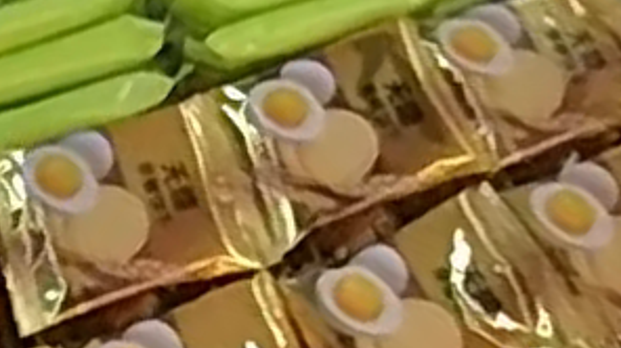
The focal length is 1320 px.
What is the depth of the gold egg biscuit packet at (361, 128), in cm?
48.6
